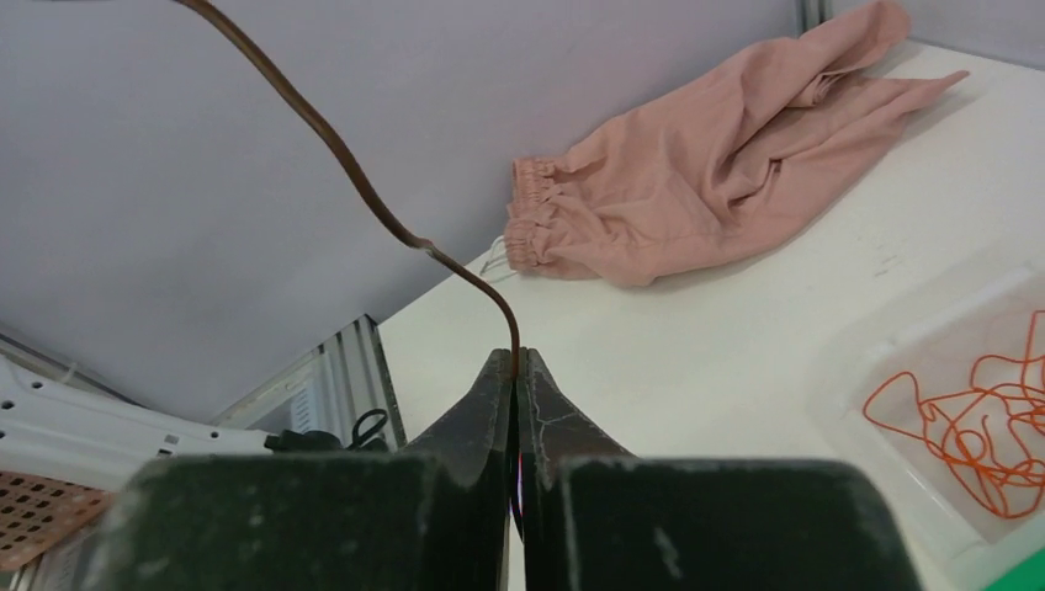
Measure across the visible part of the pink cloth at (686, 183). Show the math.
Physical size ≈ 43.5 cm
Edges: (513, 268), (901, 79)
Size in pixels = √((901 - 513)² + (268 - 79)²) = 432 px
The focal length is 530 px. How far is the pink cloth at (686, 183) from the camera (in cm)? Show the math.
Depth = focal length × physical size / size in pixels = 530 × 43.5 / 432 = 53.4 cm
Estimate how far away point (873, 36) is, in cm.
55.5
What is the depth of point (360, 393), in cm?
63.1
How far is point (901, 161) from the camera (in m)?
0.493
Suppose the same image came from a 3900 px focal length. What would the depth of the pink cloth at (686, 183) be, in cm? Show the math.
Depth = focal length × physical size / size in pixels = 3900 × 43.5 / 432 = 392.7 cm
